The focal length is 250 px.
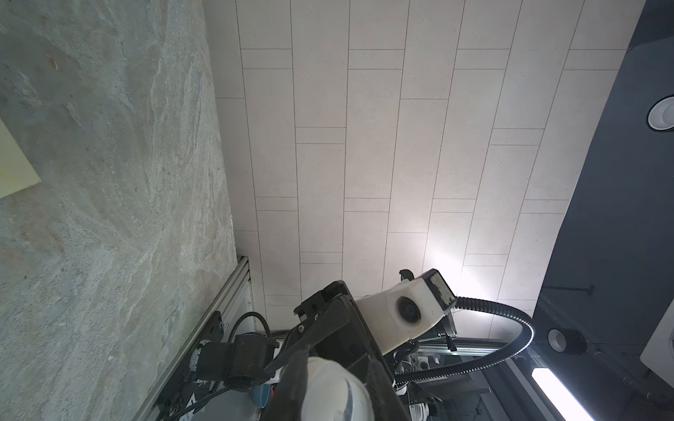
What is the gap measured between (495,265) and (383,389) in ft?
2.807

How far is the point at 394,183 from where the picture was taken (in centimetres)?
69.3

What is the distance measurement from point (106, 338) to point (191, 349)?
0.188 m

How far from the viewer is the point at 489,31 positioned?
0.594 metres

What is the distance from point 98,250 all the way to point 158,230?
101 millimetres

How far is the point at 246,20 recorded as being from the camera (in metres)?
0.576

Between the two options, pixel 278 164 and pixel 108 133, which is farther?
pixel 278 164

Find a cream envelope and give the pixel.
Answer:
[7,160]

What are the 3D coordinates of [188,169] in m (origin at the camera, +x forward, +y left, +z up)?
(0.453, 0.277, 0.071)

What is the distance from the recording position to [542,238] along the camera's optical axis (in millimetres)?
751

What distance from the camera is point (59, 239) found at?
0.233 metres

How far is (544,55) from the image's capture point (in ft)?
2.007

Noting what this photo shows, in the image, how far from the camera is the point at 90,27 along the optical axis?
273 millimetres

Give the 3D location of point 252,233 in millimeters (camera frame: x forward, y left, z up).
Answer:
(726, 255, -65)

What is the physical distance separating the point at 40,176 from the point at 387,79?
621mm

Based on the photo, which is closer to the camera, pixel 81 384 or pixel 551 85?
pixel 81 384

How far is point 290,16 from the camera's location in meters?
0.577

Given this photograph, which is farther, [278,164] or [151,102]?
[278,164]
